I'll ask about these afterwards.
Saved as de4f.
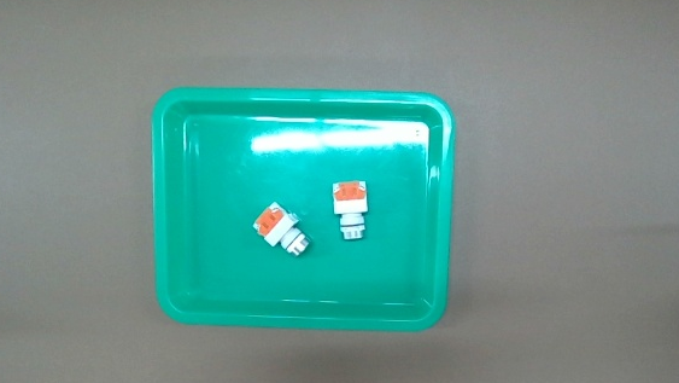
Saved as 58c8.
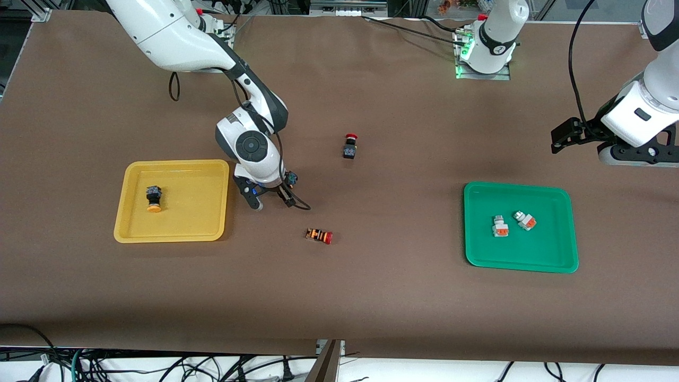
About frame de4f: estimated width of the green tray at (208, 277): 33.1 cm
